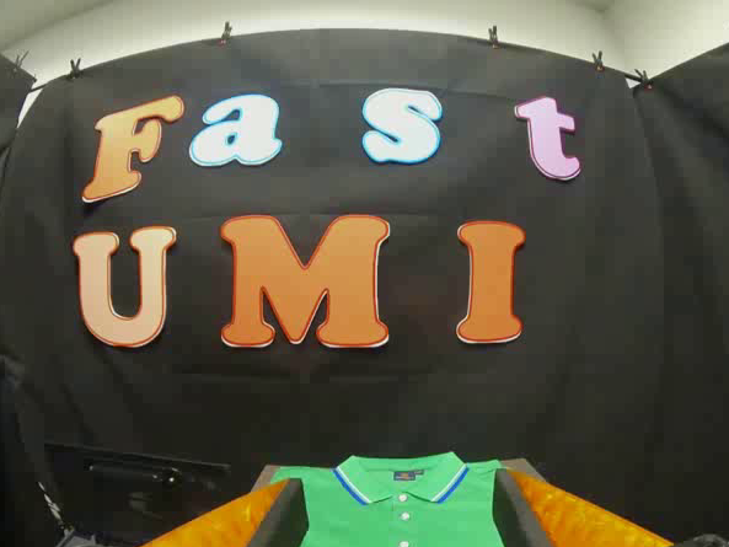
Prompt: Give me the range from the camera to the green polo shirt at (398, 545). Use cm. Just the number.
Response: 32.9

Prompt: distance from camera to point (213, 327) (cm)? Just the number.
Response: 88.8

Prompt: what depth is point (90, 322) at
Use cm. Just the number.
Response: 88.9

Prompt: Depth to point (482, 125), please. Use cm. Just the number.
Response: 96.6

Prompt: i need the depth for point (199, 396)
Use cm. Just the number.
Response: 88.2

